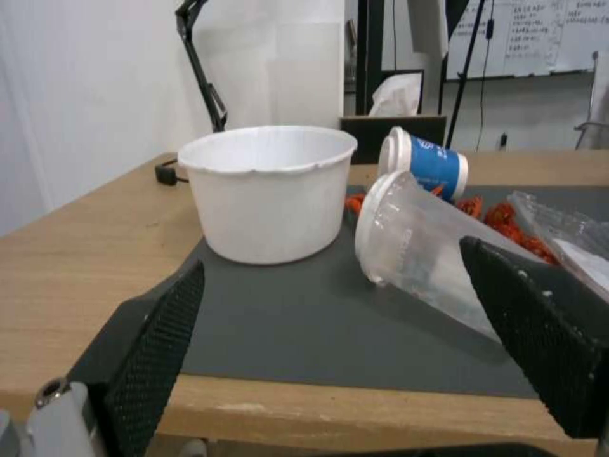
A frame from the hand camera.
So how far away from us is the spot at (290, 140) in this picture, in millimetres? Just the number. 504
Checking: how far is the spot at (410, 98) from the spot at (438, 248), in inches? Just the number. 20.5
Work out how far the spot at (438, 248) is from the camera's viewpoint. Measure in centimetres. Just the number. 24.8
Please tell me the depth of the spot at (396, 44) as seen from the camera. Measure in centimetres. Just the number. 251.6
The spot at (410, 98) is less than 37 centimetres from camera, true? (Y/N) N
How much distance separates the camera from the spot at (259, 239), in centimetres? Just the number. 33.9
